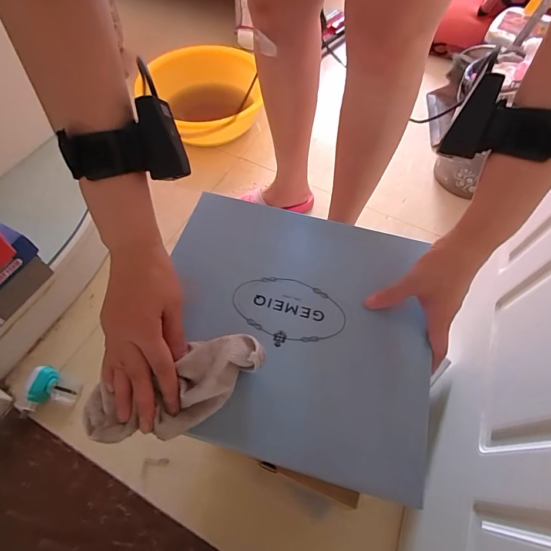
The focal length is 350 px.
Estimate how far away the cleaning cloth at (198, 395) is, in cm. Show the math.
Endpoints: (85, 431), (264, 354)
Real size ≈ 18.3 cm
Size in the image = √((264 - 85)² + (431 - 354)²) = 195 px
Distance from the camera = focal length · real size / size in the image = 350 · 18.3 / 195 = 32.8 cm
